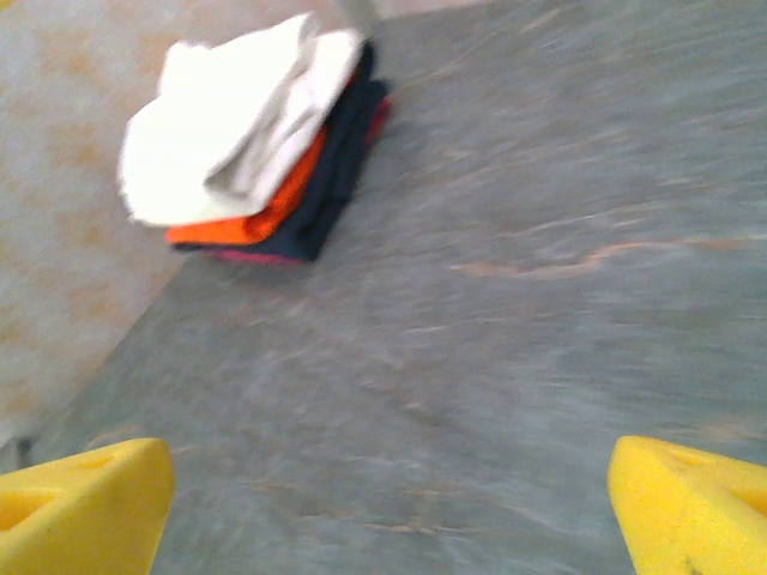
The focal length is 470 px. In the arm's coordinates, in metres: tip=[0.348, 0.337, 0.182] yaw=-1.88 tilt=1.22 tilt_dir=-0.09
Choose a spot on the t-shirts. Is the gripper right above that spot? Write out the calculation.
T-shirts: at (246, 162)
Spot straight below the gripper: below the picture
Offset right in the picture: about -0.165 m
Offset up in the picture: about 0.284 m
Picture right, in the arm's axes = (cos(yaw), sin(yaw)) = (cos(-1.88), sin(-1.88)) = (-0.304, -0.953)
Picture up, in the arm's axes = (-sin(yaw), cos(yaw)) = (0.953, -0.304)
Move = offset right * picture right + offset up * picture up = -0.165 * (-0.304, -0.953) + 0.284 * (0.953, -0.304) = (0.321, 0.071) m
Goal = tip + move = (0.348, 0.337) + (0.321, 0.071) = (0.669, 0.408) m
Length of the move = sqrt(0.321^2 + 0.071^2) = 0.329 m
Lined up (within 0.02 m)? 0.329 >= 0.02, so no
